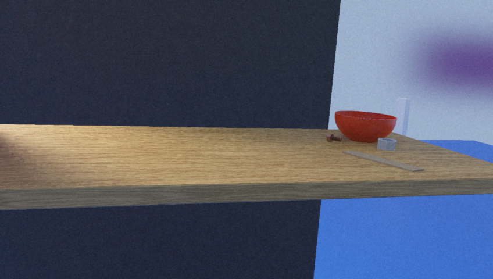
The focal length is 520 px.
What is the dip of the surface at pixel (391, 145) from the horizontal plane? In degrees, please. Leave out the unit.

90

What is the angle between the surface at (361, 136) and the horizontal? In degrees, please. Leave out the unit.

45

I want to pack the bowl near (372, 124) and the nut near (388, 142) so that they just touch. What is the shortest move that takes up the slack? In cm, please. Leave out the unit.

1.5

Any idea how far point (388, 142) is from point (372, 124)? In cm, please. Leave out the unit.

5.9

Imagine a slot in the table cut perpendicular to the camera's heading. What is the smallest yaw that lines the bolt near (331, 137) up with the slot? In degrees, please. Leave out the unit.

37

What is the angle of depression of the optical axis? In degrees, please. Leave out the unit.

10

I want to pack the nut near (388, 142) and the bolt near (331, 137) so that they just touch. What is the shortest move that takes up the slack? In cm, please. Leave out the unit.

7.9

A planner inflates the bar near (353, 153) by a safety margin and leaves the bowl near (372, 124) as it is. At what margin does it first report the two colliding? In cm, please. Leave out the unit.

10.1

